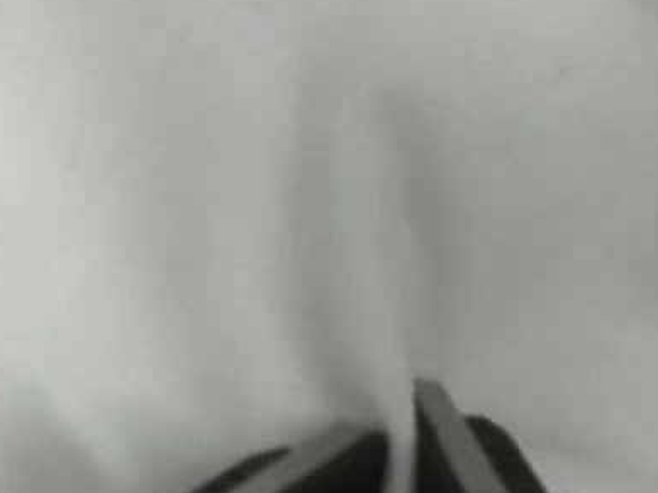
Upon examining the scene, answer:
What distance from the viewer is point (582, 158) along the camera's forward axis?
183 mm

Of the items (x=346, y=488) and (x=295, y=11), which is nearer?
(x=346, y=488)

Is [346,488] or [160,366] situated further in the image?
[160,366]

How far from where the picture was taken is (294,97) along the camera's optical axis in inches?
6.89

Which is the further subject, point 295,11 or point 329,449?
point 295,11

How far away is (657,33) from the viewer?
0.182 m

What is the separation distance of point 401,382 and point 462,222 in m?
0.024

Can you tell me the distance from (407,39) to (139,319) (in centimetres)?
5.4

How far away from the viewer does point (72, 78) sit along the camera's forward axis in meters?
0.169

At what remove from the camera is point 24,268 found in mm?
167

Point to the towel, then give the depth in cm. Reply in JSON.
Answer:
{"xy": [207, 141], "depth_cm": 17.2}

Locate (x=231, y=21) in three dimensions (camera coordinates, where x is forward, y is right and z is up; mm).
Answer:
(173, -14, 31)

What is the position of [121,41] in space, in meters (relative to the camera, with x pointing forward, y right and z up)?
(0.170, -0.029, 0.028)

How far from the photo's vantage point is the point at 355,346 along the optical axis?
0.575 feet

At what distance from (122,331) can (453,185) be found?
51mm

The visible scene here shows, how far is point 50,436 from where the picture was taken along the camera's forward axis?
166 millimetres

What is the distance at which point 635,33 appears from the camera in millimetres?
182
